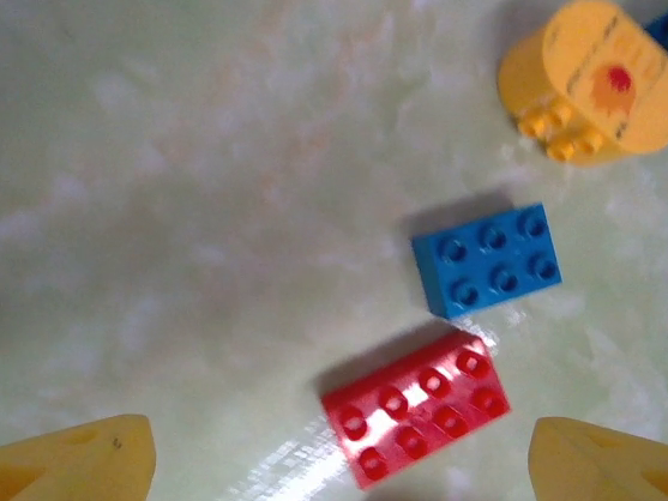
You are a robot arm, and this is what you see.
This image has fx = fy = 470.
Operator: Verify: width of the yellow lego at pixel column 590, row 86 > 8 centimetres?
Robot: no
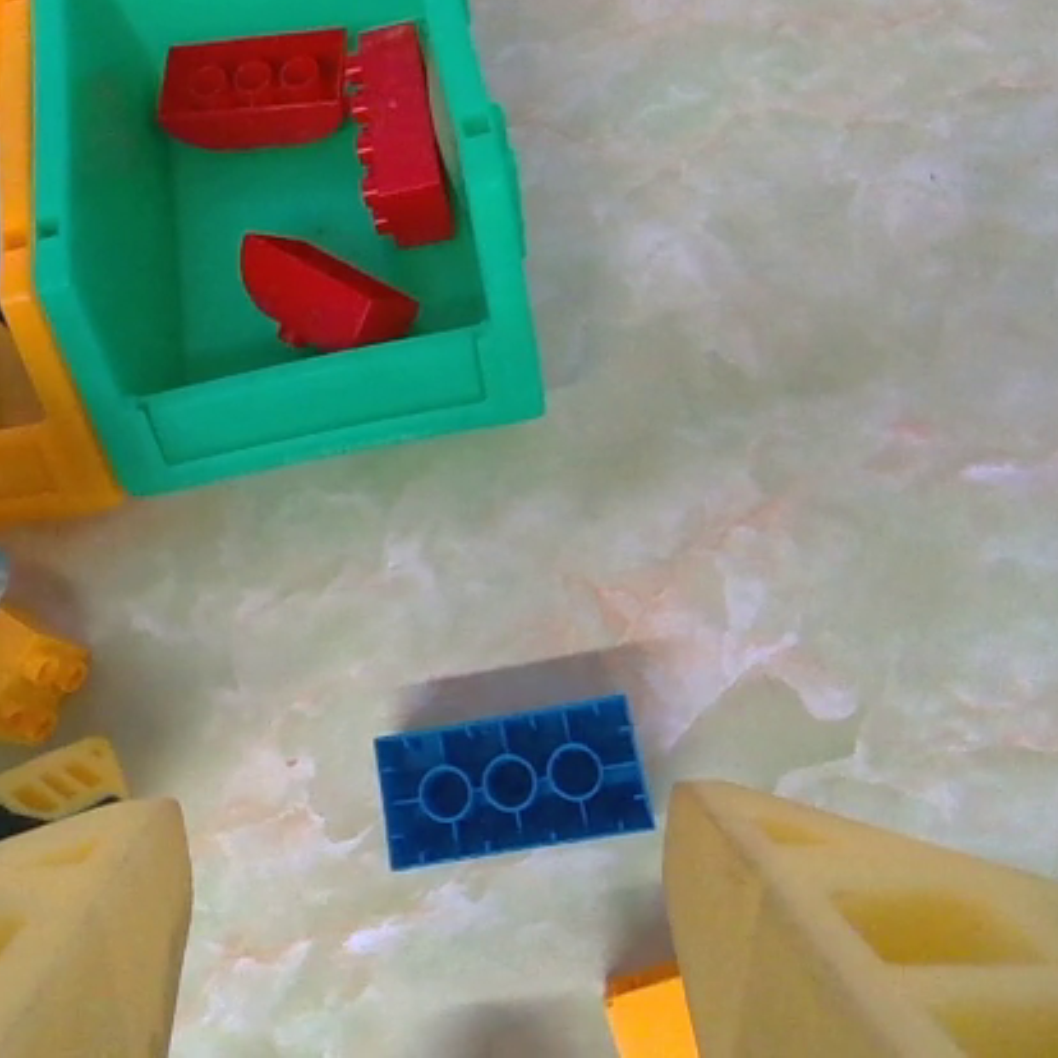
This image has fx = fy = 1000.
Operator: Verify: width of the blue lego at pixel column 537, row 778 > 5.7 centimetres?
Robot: no
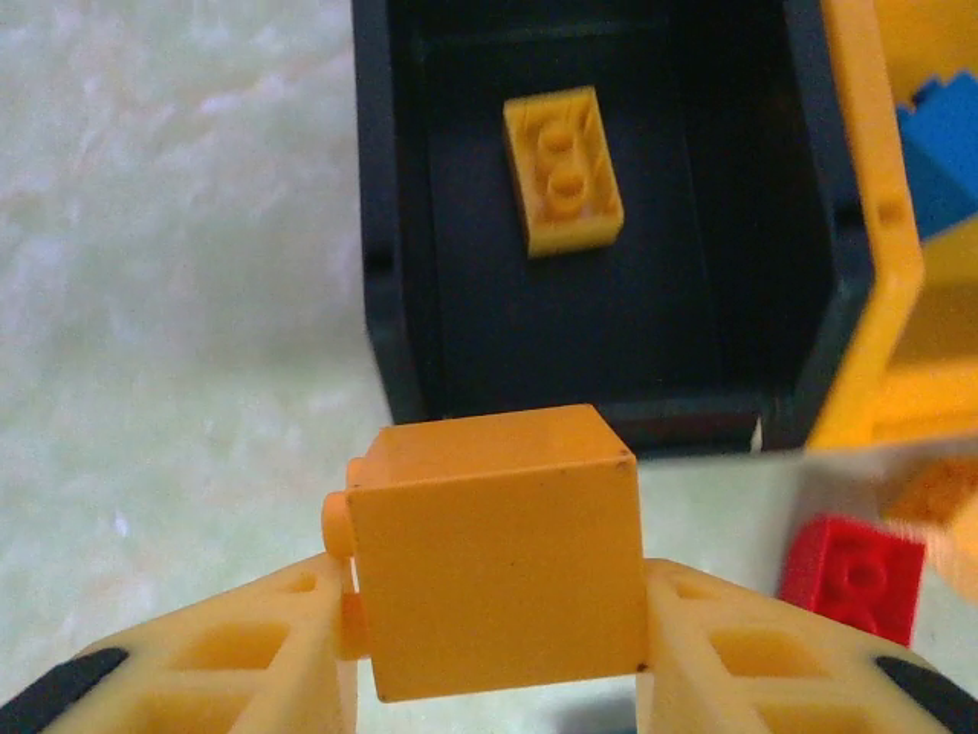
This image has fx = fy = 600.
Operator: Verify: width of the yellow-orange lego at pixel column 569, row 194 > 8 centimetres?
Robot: no
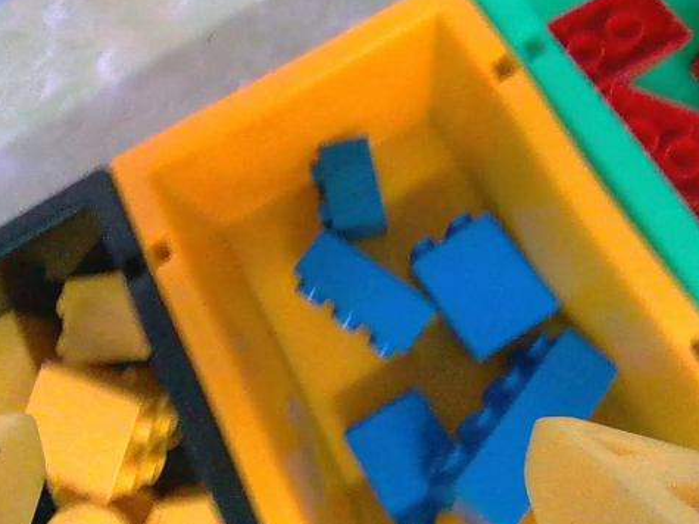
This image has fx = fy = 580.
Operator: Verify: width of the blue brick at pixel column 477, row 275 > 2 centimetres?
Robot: yes
